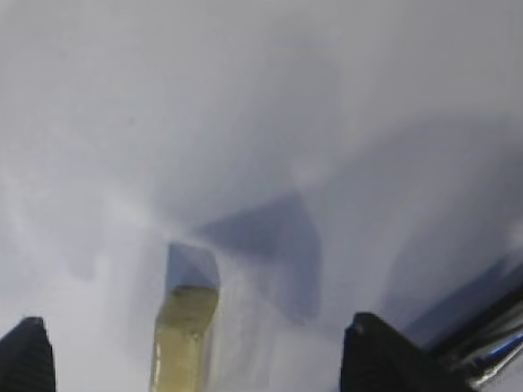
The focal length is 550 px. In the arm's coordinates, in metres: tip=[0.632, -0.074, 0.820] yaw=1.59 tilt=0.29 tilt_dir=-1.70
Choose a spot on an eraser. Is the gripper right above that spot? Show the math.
Eraser: pixel (178, 377)
Going straight down, the gripper lands at: (197, 323)
Gap right in the image ≈ -0.003 m
Gap up in the image ≈ -0.013 m
Image right, in the arm's axes = (cos(yaw), sin(yaw)) = (cos(1.59), sin(1.59)) = (-0.019, 1.000)
Image up, in the arm's axes = (-sin(yaw), cos(yaw)) = (-1.000, -0.019)
Move = gap right × image right + gap up × image up = -0.003 × (-0.019, 1.000) + (-0.013) × (-1.000, -0.019) = (0.013, -0.003) m
Target = tip + move = (0.632, -0.074) + (0.013, -0.003) = (0.645, -0.077) m
Length of the move = √(0.013² + (-0.003)²) = 0.013 m
Lined up (within 0.02 m)? 0.013 < 0.02, so yes
